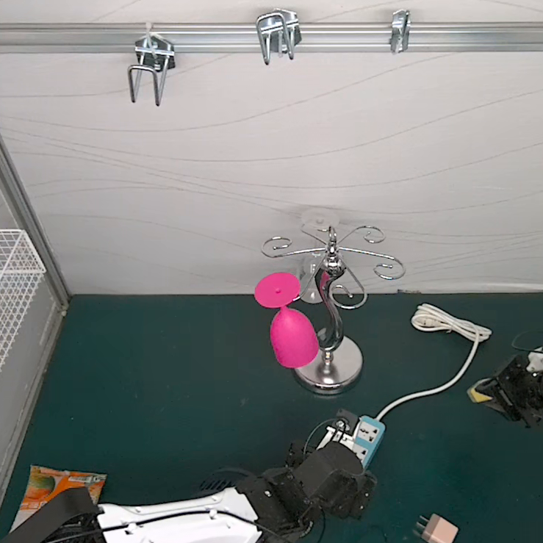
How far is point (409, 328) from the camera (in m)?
1.190
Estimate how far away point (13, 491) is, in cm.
94.8
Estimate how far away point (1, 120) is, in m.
0.943
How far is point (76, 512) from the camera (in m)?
0.462
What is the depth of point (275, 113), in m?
0.950
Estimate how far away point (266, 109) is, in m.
0.944
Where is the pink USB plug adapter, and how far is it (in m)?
(436, 529), 0.865 m
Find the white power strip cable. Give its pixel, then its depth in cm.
(425, 317), 115.9 cm
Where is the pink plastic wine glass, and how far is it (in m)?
(293, 339), 0.933 m
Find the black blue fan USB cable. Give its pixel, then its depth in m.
(383, 530), 0.885 m
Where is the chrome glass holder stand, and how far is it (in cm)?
(331, 283), 93.5 cm
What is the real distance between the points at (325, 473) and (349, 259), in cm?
41.9
